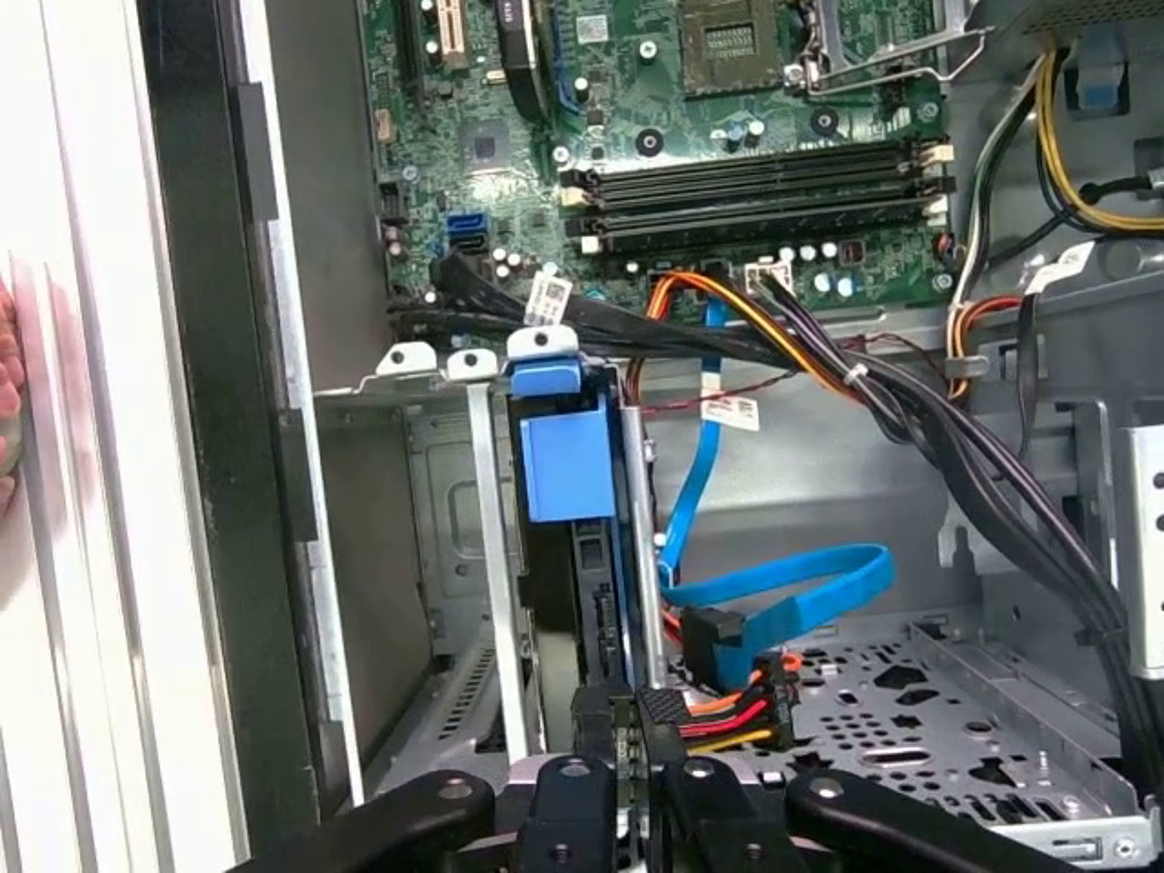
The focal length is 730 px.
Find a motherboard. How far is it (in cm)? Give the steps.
Position in the image: (604, 144)
Endpoints: (377, 155), (952, 155)
Span in the image = 952 - 377 = 575 px
Real span ≈ 24.3 cm
Depth = focal length * real span / span in the image = 730 * 24.3 / 575 = 30.9 cm
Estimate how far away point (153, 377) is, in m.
0.348
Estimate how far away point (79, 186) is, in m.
0.345
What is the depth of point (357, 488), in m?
0.258
